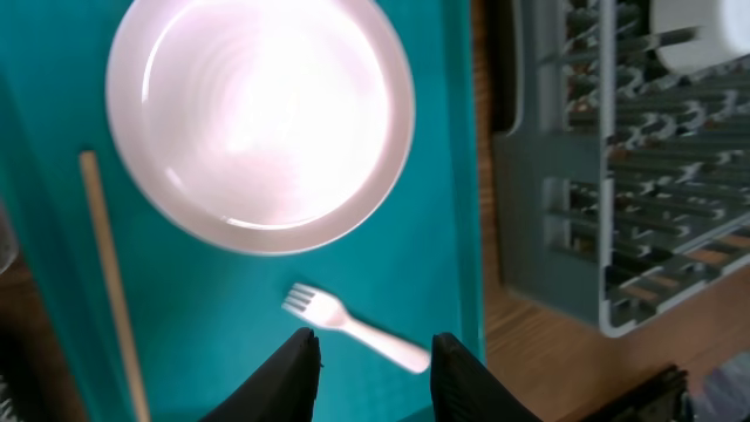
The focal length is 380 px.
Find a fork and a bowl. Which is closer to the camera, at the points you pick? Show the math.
Fork: pixel (311, 304), depth ≈ 28.8 cm
Bowl: pixel (261, 86), depth ≈ 24.7 cm
Compare the depths: 24.7 < 28.8
Answer: bowl
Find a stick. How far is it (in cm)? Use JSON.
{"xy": [87, 158], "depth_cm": 21.8}
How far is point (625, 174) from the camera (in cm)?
35.5
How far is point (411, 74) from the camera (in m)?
0.291
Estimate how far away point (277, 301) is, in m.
0.285
